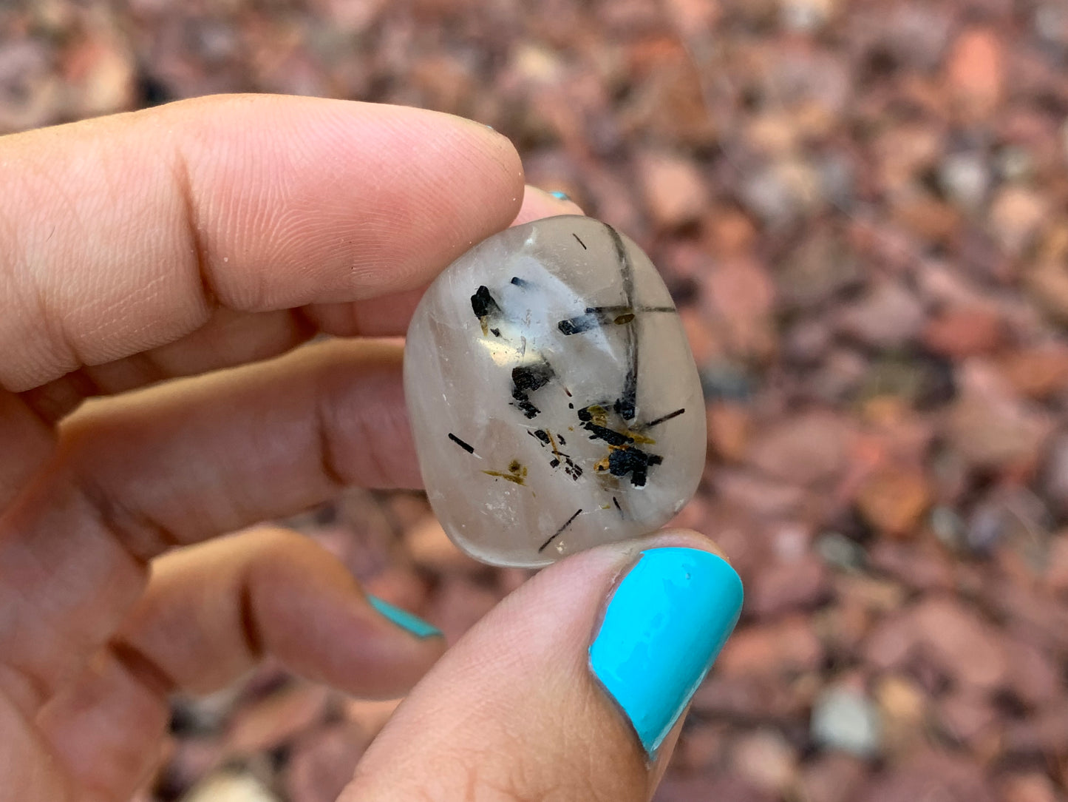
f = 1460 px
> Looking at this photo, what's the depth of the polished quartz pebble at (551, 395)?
Maybe 0.12 m.
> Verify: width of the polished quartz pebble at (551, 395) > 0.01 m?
yes
